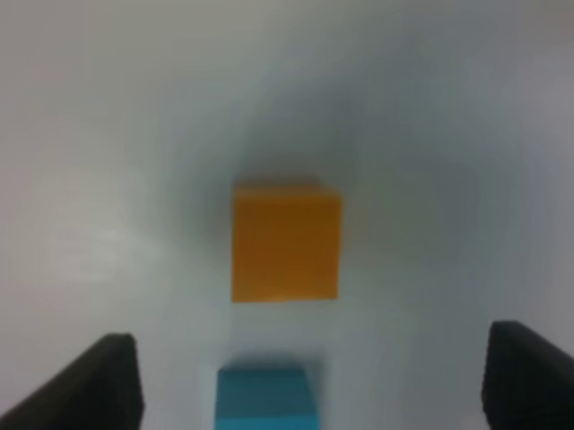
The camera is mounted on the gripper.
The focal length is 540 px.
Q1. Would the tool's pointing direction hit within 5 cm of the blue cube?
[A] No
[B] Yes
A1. A

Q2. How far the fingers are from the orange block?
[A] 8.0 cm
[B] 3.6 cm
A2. A

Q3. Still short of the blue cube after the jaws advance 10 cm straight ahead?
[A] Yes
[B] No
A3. B

